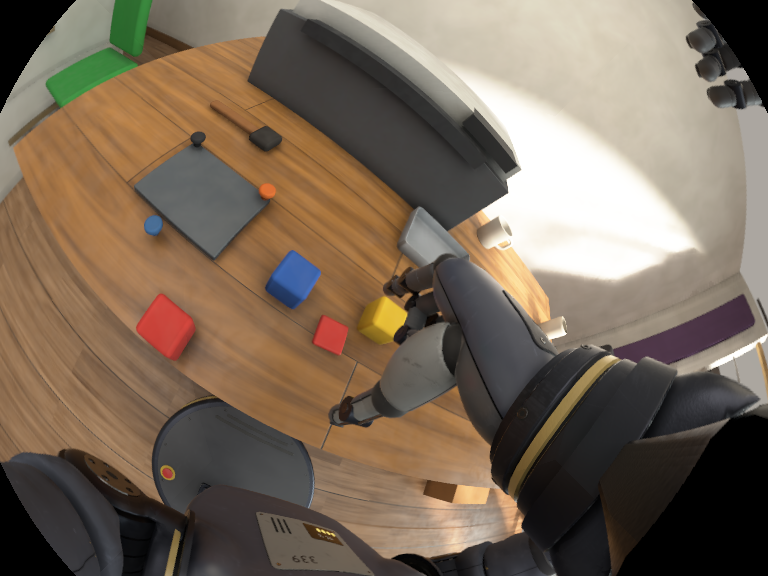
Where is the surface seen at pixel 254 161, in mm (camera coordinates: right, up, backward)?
(-219, 214, -354)

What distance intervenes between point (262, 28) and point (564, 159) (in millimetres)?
2150

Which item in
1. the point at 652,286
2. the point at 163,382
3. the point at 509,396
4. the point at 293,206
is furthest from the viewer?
the point at 652,286

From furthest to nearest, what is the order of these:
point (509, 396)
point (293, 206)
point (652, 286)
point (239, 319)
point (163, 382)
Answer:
1. point (652, 286)
2. point (163, 382)
3. point (293, 206)
4. point (239, 319)
5. point (509, 396)

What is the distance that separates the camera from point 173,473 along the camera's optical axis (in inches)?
15.66

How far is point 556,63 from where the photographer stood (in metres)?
0.726

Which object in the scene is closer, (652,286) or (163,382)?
(163,382)

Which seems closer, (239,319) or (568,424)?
(568,424)

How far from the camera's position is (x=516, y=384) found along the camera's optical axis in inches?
2.59

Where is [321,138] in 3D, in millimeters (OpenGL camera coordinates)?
(-134, 321, -470)

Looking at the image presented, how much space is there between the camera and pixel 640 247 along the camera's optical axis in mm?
1230

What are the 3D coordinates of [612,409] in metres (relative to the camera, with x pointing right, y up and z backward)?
(0.049, -0.026, -0.034)

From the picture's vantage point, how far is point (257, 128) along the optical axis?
0.361 metres

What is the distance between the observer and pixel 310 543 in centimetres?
17.6

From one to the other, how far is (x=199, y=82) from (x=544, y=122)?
1.564m

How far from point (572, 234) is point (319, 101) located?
6.009 ft

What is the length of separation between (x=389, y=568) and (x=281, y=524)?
14.7 centimetres

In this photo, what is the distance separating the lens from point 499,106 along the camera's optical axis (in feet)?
3.486

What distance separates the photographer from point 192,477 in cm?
43.0

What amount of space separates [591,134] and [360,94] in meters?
1.449

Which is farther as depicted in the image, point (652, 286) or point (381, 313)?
point (652, 286)

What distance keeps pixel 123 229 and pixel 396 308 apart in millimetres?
405

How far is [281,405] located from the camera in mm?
268
